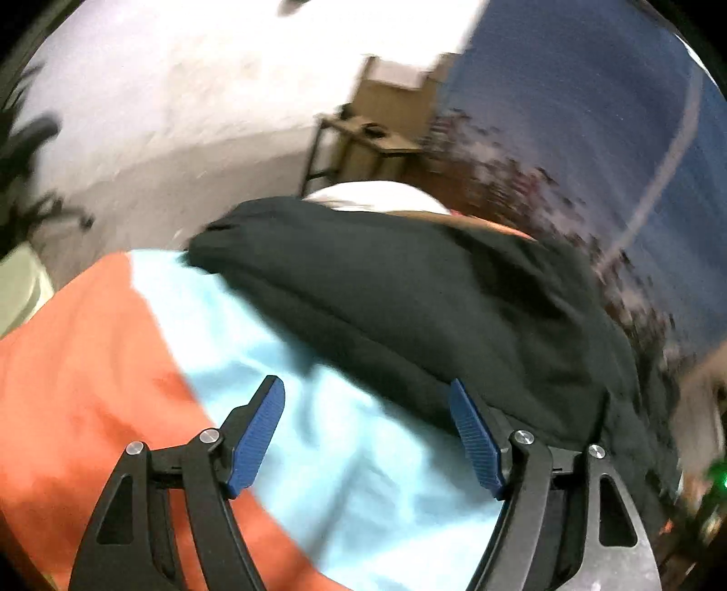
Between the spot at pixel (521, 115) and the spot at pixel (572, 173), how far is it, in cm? 24.2
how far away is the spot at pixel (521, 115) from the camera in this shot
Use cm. 62.7
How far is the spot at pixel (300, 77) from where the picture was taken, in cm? 133.1
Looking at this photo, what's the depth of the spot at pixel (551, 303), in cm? 17.7
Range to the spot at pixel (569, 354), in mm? 168
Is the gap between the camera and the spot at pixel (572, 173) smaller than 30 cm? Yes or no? no
